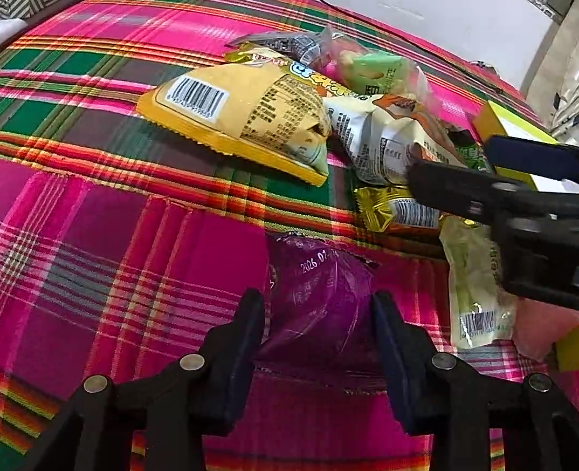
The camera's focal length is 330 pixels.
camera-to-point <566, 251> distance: 6.3 cm.
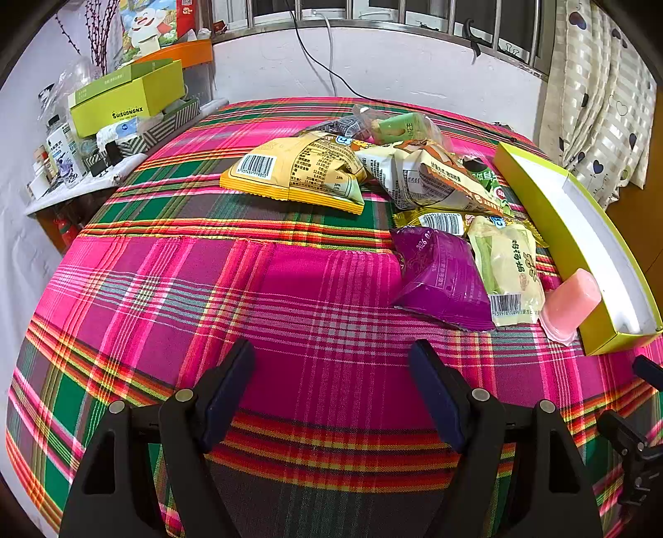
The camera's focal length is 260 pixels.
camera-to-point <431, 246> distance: 11.9 cm.
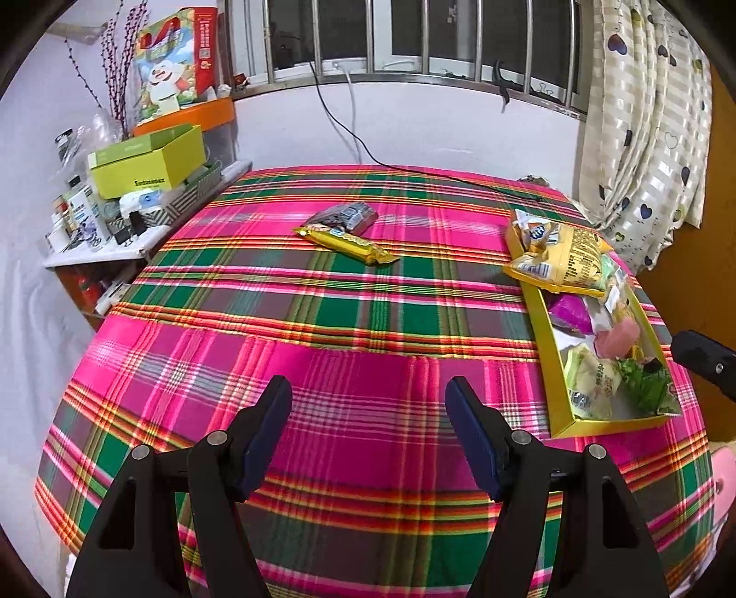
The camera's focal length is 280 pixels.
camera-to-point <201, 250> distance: 34.3 cm.
